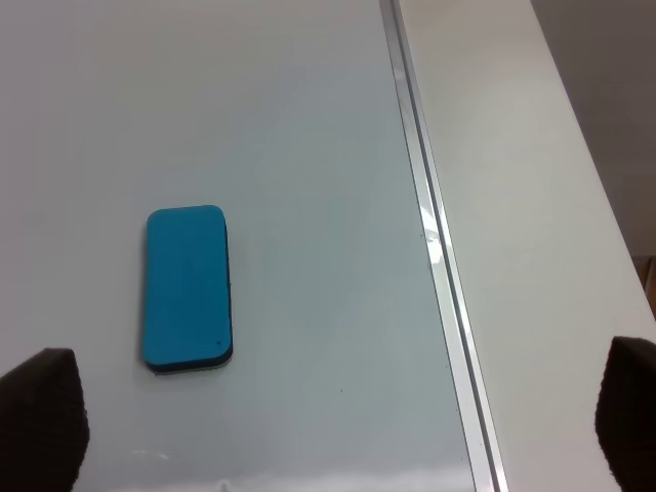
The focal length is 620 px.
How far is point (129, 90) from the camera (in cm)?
47.4
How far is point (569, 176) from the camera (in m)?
0.494
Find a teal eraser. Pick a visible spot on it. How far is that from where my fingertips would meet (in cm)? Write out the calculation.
Where the fingertips would meet: pixel (343, 402), depth ≈ 12.0 cm
Teal eraser: pixel (186, 288), depth ≈ 38.2 cm
Ahead = object depth - fingertip depth = 38.2 - 12.0 = 26.2 cm
Right of the fingertips ≈ -9.0 cm
Down from the fingertips ≈ -0.5 cm
Distance = √(ahead² + right² + down²) = √(26.2² + (-9.0)² + (-0.5)²) = 27.7 cm
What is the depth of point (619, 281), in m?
0.439
